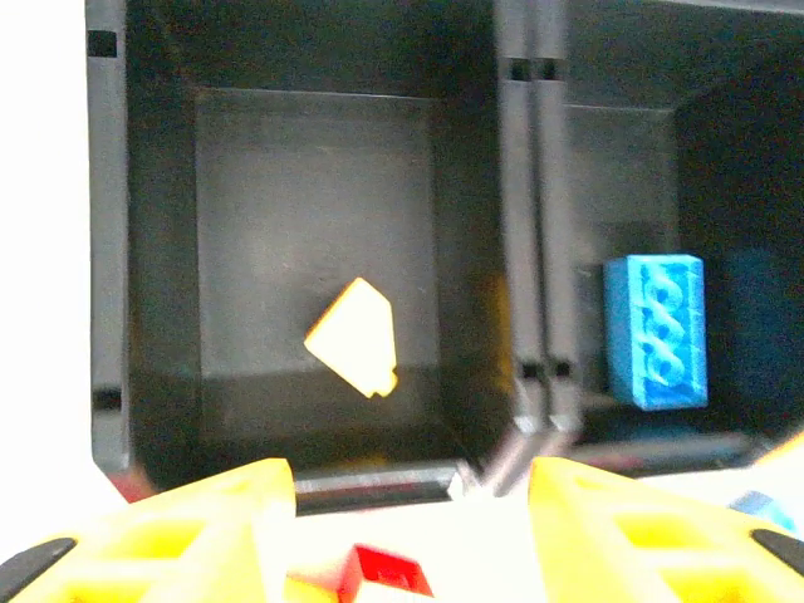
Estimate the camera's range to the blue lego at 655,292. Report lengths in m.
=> 0.216 m.
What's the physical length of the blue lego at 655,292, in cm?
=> 6.6 cm.
